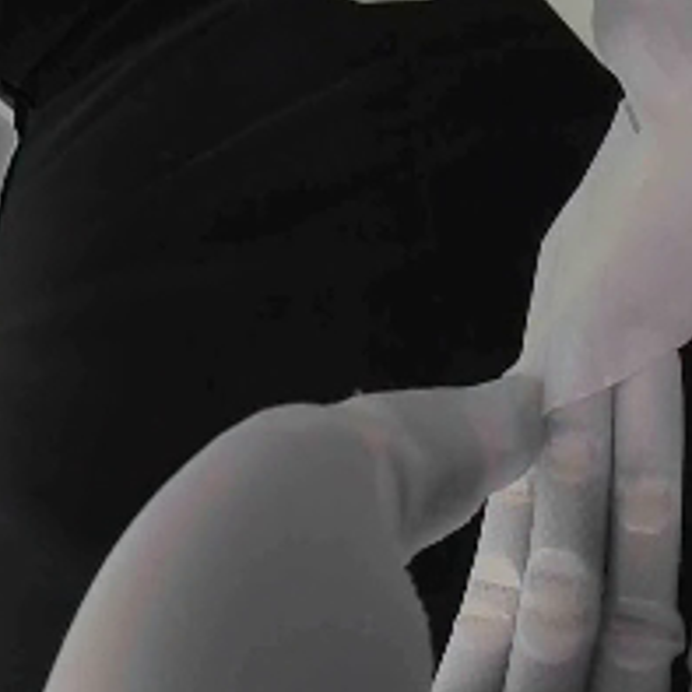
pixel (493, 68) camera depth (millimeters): 674
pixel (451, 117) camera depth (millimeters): 675
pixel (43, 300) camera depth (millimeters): 1000
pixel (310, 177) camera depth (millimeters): 747
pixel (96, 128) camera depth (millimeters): 1126
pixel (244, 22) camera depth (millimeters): 980
